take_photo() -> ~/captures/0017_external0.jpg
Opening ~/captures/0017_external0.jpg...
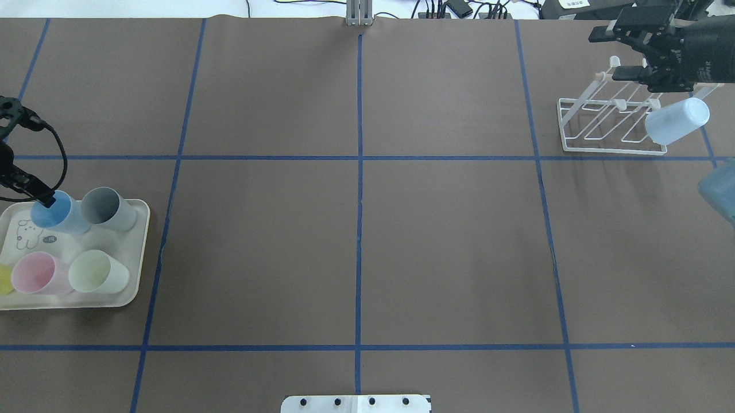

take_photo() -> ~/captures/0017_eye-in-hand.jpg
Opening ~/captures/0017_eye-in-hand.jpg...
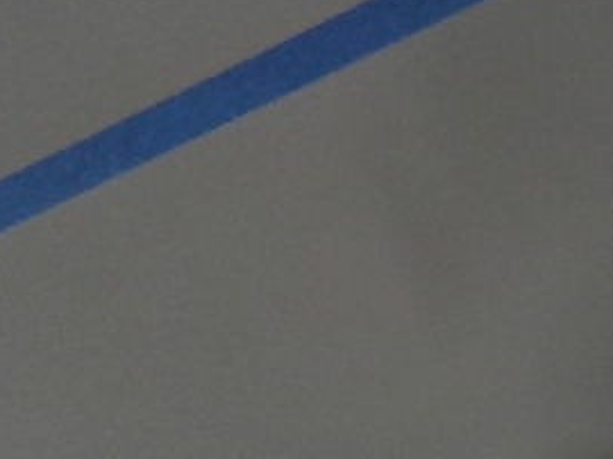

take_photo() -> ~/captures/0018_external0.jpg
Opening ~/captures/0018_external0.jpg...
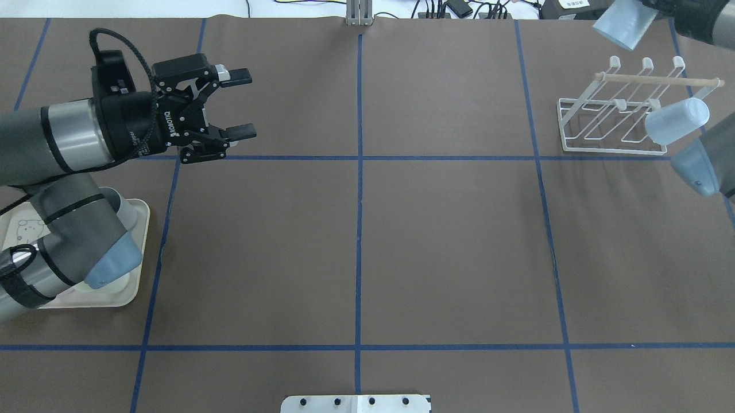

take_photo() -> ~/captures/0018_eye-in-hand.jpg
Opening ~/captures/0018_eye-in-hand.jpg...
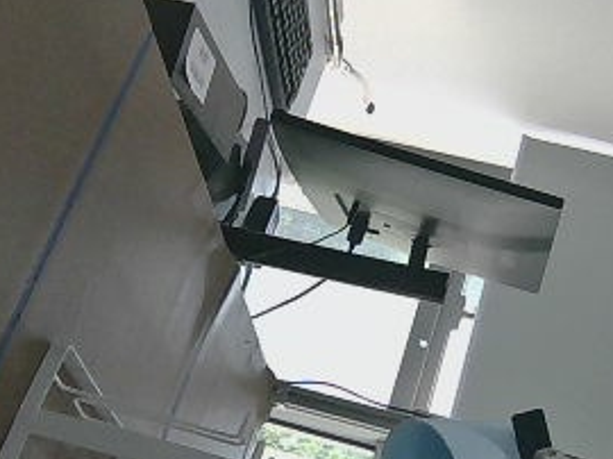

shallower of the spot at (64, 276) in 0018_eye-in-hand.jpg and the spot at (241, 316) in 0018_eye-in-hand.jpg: the spot at (64, 276) in 0018_eye-in-hand.jpg
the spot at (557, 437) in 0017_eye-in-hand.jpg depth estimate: 0.214 m
